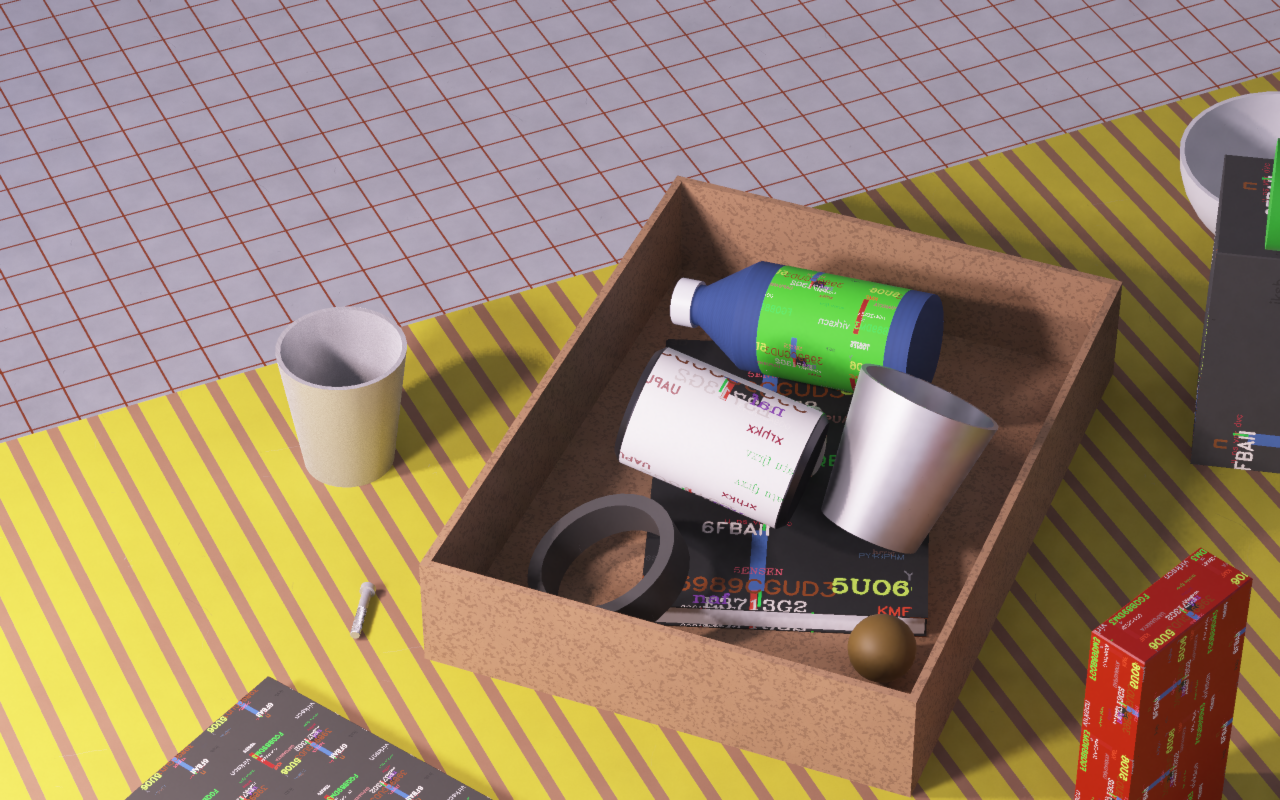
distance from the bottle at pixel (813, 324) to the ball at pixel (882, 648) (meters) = 0.25
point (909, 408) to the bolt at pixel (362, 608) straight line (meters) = 0.34
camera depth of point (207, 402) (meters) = 2.30
